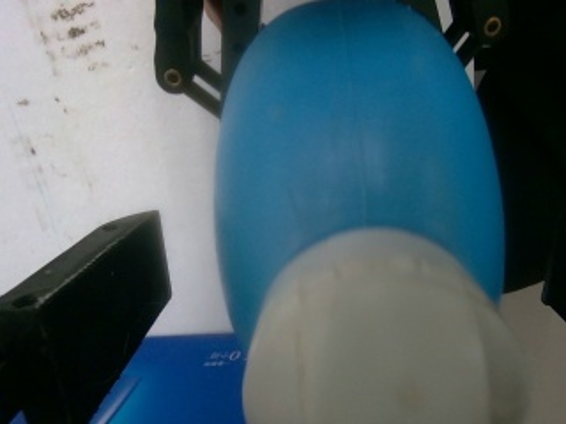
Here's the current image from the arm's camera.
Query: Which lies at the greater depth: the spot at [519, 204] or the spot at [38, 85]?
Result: spot at [519, 204]
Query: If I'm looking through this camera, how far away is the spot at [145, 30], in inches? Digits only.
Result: 9.5
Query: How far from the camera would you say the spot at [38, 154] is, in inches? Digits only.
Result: 10.9
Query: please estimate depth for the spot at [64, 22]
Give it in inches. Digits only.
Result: 9.7
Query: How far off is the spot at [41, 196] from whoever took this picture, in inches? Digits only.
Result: 11.3
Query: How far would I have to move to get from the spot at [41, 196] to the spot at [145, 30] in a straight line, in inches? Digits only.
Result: 5.5
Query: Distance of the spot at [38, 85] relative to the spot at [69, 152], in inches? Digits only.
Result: 1.8
